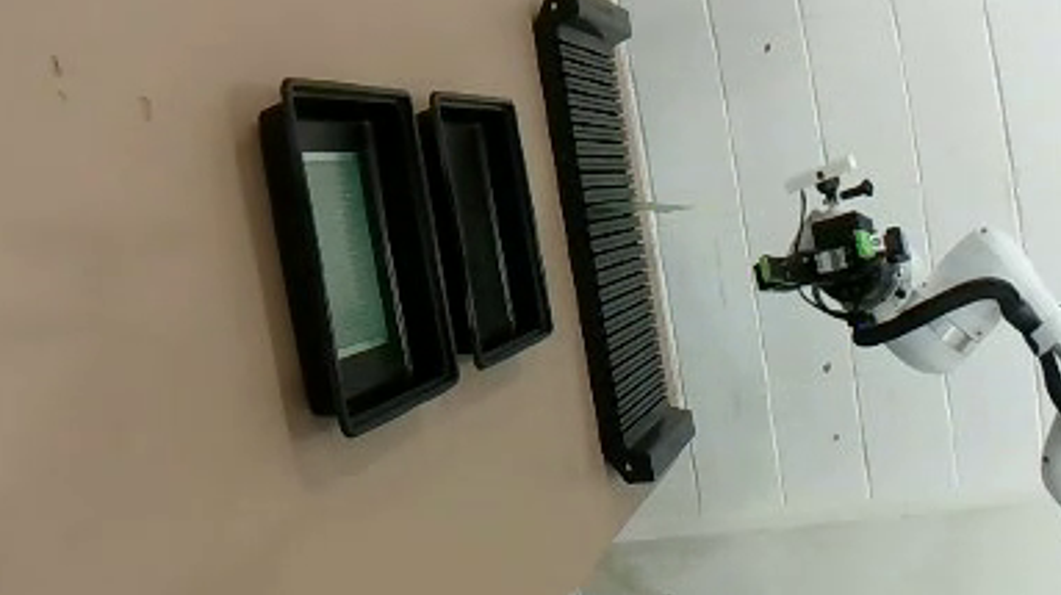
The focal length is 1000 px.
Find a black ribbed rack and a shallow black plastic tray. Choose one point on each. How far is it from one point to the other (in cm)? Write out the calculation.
Black ribbed rack: pixel (644, 433), depth ≈ 101.4 cm
Shallow black plastic tray: pixel (353, 383), depth ≈ 56.1 cm
Offset in the image plane ≈ 18.2 cm
Depth offset = 101.4 − 56.1 = 45.3 cm
Total distance = √(offset in the image plane² + depth offset²) = √(18.2² + 45.3²) = 48.8 cm
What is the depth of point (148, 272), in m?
0.412
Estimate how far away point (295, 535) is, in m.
0.496
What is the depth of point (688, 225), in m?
2.141
